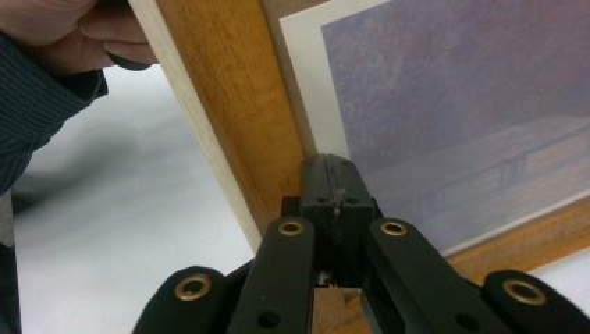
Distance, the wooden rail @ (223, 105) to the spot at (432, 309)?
0.069 metres
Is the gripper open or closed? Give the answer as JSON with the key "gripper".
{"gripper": "closed"}
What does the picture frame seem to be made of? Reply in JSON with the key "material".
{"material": "wood"}
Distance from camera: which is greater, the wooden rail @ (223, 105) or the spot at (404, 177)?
the spot at (404, 177)
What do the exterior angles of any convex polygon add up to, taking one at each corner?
They always add up to 360 degrees.
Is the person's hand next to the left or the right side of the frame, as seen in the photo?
The left side
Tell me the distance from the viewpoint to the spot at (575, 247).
0.177 metres
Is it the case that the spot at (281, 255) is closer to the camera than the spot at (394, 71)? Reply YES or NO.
YES
